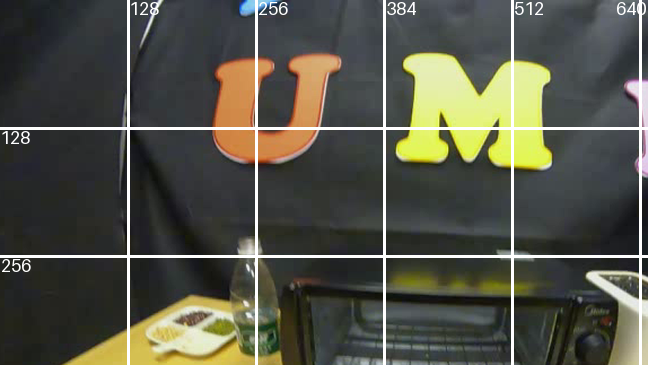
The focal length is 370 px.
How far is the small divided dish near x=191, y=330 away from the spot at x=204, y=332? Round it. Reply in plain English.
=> The Euclidean distance from the small divided dish near x=191, y=330 to the spot at x=204, y=332 measures 3 cm.
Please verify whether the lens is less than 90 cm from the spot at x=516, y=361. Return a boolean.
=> True
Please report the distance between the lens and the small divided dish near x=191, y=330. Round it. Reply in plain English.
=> The camera depth at the small divided dish near x=191, y=330 is 56 cm.
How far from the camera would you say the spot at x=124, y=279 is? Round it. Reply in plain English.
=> The spot at x=124, y=279 appears at a camera distance of 84 cm.
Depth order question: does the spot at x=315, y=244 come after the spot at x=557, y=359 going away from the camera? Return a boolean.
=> True
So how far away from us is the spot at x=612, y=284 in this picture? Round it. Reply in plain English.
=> In camera coordinates, the spot at x=612, y=284 has a depth of 38 cm.
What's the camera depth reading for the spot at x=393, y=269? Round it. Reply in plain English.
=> From the viewpoint of this photo, the spot at x=393, y=269 is 38 cm away.
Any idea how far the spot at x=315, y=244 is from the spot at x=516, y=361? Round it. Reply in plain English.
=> The spot at x=315, y=244 and the spot at x=516, y=361 sit about 54 cm from each other.
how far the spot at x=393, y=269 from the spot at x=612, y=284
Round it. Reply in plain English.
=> As the crow flies, the spot at x=393, y=269 to the spot at x=612, y=284 is 34 cm.
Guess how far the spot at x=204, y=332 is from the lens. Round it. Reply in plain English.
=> The spot at x=204, y=332 is at a depth of 56 cm.
